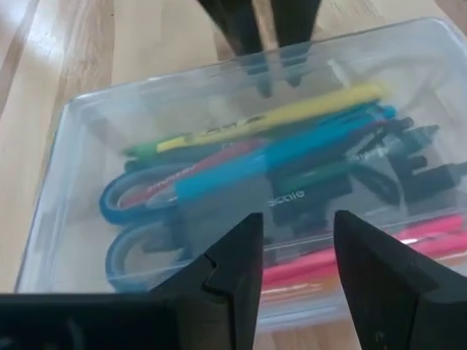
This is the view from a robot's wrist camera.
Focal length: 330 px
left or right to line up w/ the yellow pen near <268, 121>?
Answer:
left
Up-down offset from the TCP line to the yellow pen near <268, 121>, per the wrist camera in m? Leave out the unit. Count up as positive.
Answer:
0.013
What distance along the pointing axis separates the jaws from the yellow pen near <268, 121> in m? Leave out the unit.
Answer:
0.098
